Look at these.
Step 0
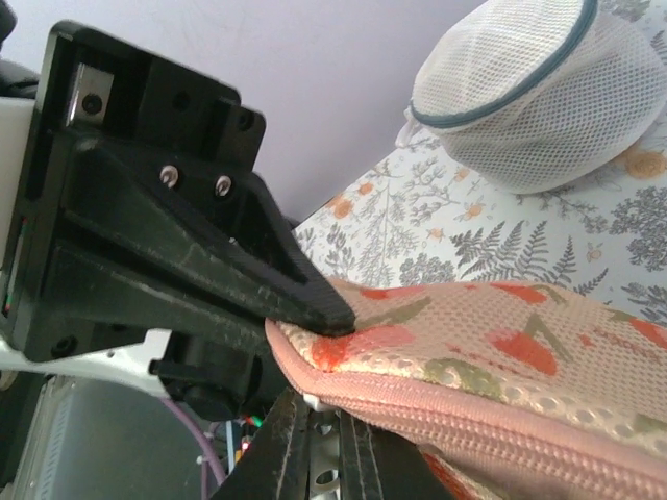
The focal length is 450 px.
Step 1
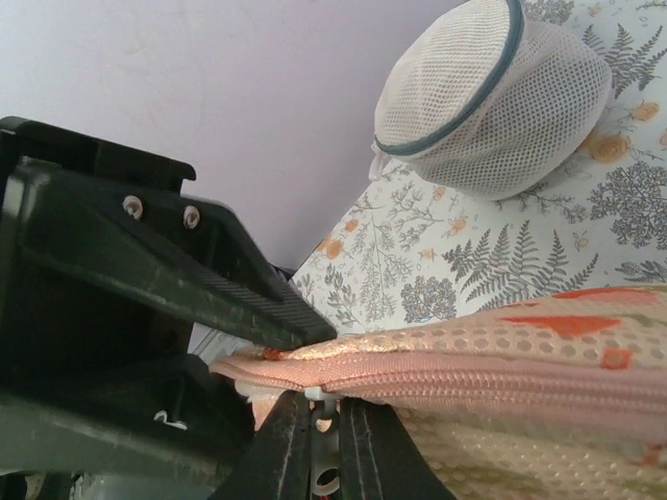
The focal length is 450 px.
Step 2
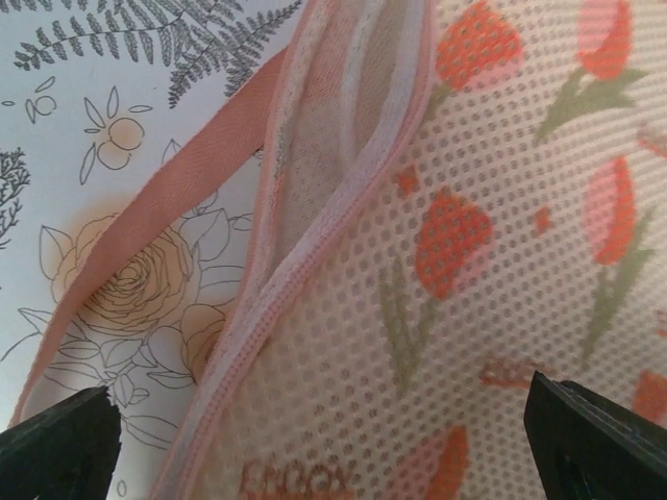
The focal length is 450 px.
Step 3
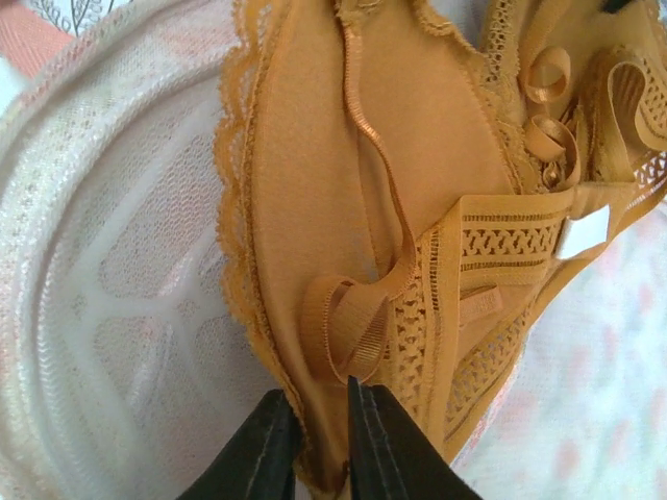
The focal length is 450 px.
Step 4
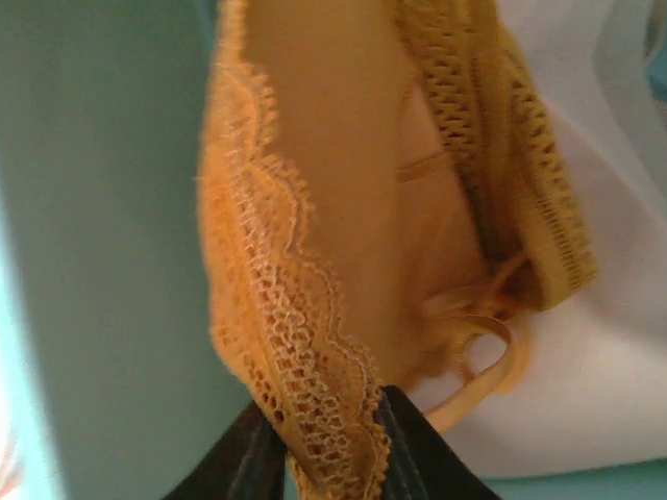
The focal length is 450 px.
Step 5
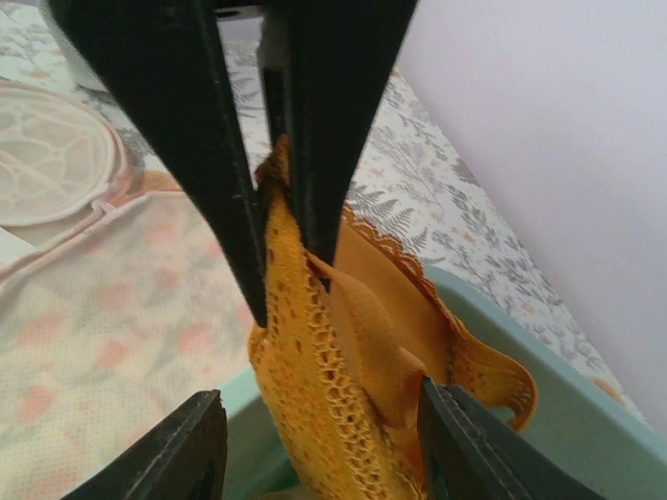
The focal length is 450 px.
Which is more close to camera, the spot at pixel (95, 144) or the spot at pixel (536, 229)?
spot at pixel (95, 144)
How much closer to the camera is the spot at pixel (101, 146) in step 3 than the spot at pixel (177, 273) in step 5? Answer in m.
0.228
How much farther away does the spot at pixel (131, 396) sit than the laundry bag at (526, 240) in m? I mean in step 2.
0.029
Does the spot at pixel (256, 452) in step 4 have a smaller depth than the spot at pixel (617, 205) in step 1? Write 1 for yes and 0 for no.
1
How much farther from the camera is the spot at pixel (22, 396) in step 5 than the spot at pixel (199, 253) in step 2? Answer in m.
0.113
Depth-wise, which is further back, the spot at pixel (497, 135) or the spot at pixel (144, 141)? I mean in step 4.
spot at pixel (144, 141)
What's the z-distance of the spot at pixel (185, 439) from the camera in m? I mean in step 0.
0.517
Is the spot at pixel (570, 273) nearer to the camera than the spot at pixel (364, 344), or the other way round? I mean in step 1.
spot at pixel (364, 344)
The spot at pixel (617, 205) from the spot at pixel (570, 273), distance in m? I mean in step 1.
0.066
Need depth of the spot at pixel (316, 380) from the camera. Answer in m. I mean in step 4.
0.070
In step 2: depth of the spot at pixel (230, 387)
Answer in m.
0.078
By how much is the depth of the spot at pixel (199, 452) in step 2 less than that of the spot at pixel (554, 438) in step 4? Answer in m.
0.063
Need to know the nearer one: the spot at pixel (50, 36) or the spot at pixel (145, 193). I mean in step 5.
spot at pixel (145, 193)
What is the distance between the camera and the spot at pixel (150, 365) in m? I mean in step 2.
0.135
